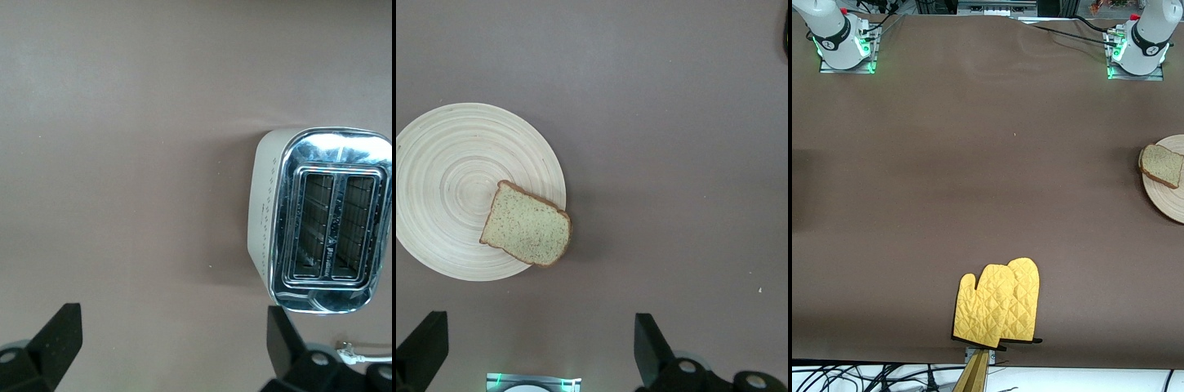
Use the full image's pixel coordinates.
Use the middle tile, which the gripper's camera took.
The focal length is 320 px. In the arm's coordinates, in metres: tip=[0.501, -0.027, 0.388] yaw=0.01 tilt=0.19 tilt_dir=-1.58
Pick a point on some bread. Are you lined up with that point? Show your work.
Bread: pixel (527, 224)
Spot straight below the gripper: (556, 176)
Error right in the picture ~ -0.050 m
Error up in the picture ~ -0.076 m
Picture right, in the arm's axes = (cos(yaw), sin(yaw)) = (cos(0.01), sin(0.01)) = (1.000, 0.010)
Picture up, in the arm's axes = (-sin(yaw), cos(yaw)) = (-0.010, 1.000)
Move = error right * picture right + error up * picture up = -0.050 * (1.000, 0.010) + (-0.076) * (-0.010, 1.000) = (-0.049, -0.076) m
New position = tip + move = (0.501, -0.027) + (-0.049, -0.076) = (0.452, -0.103) m
Length of the move = sqrt((-0.049)**2 + (-0.076)**2) = 0.090 m
Lined up (within 0.02 m)? 0.090 >= 0.02, so no
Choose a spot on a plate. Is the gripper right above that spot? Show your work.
Plate: pixel (445, 178)
Spot straight below the gripper: (556, 176)
Error right in the picture ~ -0.186 m
Error up in the picture ~ -0.007 m
Picture right, in the arm's axes = (cos(yaw), sin(yaw)) = (cos(0.01), sin(0.01)) = (1.000, 0.010)
Picture up, in the arm's axes = (-sin(yaw), cos(yaw)) = (-0.010, 1.000)
Move = error right * picture right + error up * picture up = -0.186 * (1.000, 0.010) + (-0.007) * (-0.010, 1.000) = (-0.186, -0.009) m
New position = tip + move = (0.501, -0.027) + (-0.186, -0.009) = (0.315, -0.036) m
Length of the move = sqrt((-0.186)**2 + (-0.009)**2) = 0.186 m
Lined up (within 0.02 m)? 0.186 >= 0.02, so no
